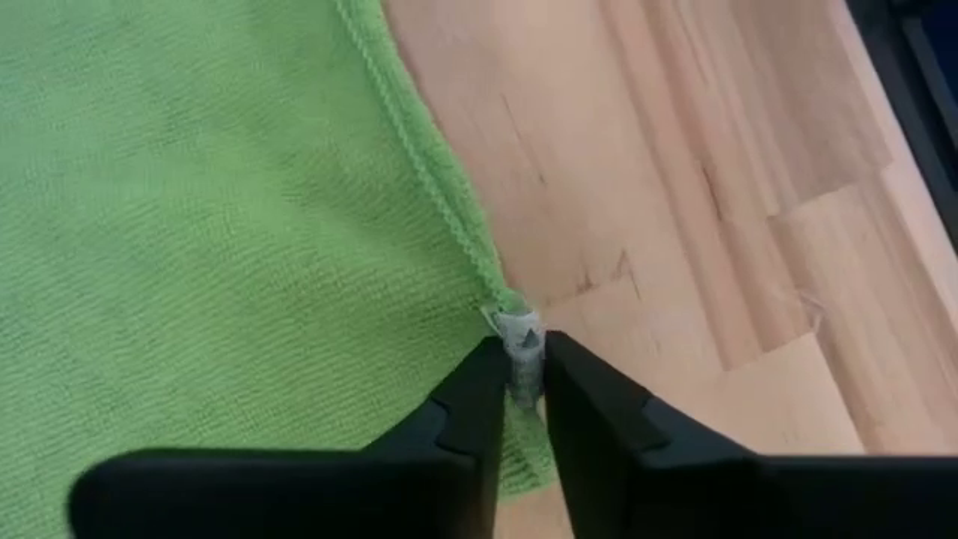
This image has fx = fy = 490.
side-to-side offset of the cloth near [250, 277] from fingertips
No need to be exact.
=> 0.07 m to the left.
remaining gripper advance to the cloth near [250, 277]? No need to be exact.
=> 0.03 m.
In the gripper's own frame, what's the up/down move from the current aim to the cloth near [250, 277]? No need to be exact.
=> 0.01 m up.
